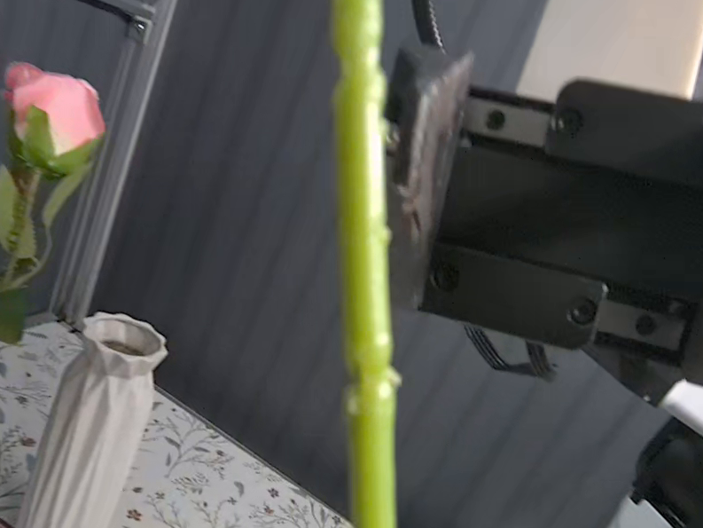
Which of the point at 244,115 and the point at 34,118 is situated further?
the point at 244,115

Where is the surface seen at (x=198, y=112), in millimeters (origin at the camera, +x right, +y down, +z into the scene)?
(-211, -190, 878)

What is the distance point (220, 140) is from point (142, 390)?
43.8 centimetres

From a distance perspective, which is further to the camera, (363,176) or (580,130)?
(580,130)

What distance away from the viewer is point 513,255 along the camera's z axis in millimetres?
175

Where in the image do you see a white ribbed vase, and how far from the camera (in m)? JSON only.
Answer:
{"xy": [90, 438], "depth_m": 0.508}

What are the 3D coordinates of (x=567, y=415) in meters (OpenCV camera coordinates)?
(0.285, 0.188, 0.753)

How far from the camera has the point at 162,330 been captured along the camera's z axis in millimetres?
947

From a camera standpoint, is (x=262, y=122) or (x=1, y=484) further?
(x=262, y=122)

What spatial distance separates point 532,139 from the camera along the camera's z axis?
0.174 meters

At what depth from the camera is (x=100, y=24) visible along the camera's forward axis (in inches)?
32.15

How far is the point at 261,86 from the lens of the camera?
842 millimetres

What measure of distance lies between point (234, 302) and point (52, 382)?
0.263 metres

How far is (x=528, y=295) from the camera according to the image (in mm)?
170

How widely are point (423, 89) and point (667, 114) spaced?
8.8cm

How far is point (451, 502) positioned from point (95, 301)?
638mm

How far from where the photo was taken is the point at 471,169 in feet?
0.586

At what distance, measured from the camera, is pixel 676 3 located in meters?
0.167

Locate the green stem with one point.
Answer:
[365,283]
